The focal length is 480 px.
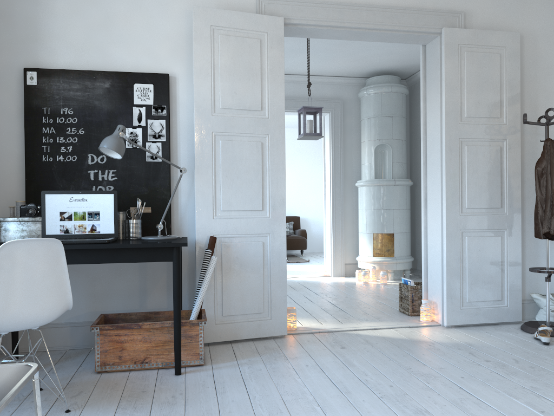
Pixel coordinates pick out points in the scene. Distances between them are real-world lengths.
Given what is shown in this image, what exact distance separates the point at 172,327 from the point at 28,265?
1.01 metres

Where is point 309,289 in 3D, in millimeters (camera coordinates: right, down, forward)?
(385, 868, 5734)

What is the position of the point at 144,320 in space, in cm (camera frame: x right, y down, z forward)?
(-86, 68, 312)

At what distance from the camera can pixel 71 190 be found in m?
3.26

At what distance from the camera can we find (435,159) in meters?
3.91

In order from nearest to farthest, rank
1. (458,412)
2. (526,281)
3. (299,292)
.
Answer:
(458,412), (526,281), (299,292)

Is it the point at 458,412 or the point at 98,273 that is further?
the point at 98,273

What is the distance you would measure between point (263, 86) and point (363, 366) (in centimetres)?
203

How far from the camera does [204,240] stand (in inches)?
131

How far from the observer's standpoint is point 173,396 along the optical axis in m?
2.42

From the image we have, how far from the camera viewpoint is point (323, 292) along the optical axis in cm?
546

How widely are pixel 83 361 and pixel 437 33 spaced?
3.54 meters

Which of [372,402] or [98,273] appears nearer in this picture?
[372,402]

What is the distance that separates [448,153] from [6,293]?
313 cm

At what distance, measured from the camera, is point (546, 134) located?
362 cm

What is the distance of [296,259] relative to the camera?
370 inches

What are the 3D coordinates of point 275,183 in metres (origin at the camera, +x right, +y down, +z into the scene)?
(-0.01, -0.24, 3.49)

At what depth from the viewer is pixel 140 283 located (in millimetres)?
3407

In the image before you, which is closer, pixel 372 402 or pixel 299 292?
pixel 372 402

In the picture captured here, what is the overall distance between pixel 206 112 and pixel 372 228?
3645 mm

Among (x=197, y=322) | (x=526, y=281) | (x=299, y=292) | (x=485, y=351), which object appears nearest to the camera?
(x=197, y=322)

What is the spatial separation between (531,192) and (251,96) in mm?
2449

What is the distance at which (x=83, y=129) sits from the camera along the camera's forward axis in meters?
3.28
